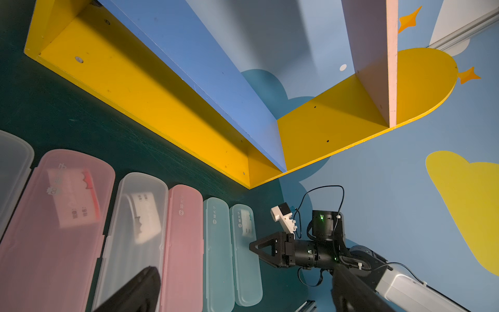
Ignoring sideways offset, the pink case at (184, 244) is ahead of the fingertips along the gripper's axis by 0.160 m.
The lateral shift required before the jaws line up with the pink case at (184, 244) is 0.109 m to the left.
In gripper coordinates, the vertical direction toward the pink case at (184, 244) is down.
